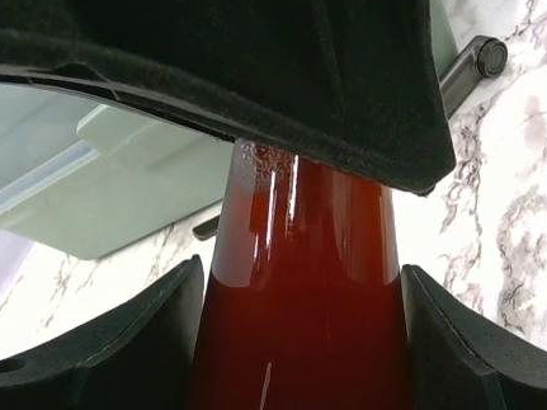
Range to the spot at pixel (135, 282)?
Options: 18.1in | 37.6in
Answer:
18.1in
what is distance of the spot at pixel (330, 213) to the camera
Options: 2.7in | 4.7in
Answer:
4.7in
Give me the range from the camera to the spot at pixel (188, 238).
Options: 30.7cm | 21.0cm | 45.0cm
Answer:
45.0cm
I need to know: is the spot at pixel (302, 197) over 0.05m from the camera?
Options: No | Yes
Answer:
Yes
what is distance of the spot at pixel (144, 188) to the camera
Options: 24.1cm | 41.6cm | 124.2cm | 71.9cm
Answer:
41.6cm
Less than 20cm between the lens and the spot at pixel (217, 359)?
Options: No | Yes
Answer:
Yes
